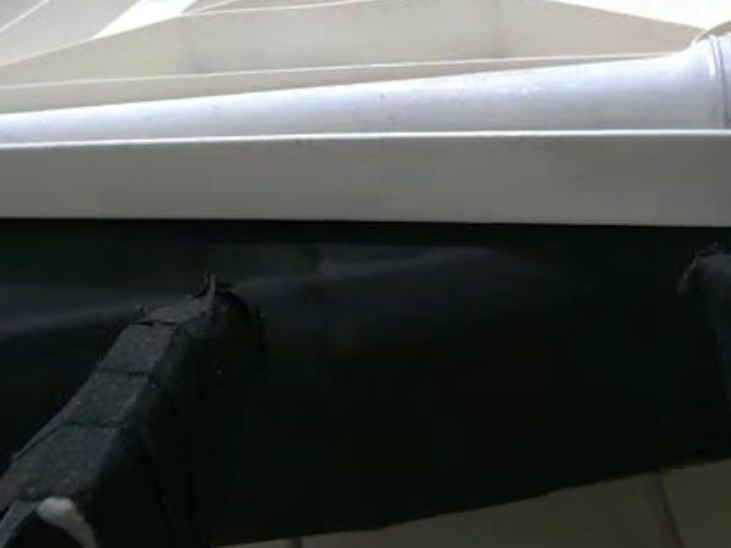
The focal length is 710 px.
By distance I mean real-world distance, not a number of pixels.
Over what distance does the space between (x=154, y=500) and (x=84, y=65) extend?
320mm

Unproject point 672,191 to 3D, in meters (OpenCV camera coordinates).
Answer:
(0.083, -0.022, 0.183)

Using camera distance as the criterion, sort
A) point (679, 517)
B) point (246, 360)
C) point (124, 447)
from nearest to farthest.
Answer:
point (124, 447) → point (246, 360) → point (679, 517)

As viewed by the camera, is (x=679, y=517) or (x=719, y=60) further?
(x=679, y=517)

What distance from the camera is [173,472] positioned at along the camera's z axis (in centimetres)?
7.8

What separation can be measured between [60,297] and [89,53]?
0.15m

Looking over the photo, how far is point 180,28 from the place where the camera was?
1.146 ft

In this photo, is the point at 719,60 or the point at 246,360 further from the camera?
the point at 719,60

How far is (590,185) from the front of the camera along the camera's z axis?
19.2 centimetres

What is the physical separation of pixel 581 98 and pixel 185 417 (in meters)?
0.16

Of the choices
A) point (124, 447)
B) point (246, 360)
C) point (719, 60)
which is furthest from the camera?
point (719, 60)

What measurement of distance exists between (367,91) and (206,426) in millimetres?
169

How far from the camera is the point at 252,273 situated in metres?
0.24

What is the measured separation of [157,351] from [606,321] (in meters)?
0.17

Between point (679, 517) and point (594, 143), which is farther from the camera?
point (679, 517)

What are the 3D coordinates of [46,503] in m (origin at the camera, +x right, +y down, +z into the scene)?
(-0.026, 0.019, 0.064)

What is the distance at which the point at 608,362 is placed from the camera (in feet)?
0.73

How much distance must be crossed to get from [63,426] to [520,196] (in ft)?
0.51

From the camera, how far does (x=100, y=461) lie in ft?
0.22

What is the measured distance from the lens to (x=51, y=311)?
25.3 cm

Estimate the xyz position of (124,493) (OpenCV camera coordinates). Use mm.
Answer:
(-22, 20, 69)

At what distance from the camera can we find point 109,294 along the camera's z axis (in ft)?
0.82

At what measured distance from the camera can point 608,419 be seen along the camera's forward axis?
23.5cm
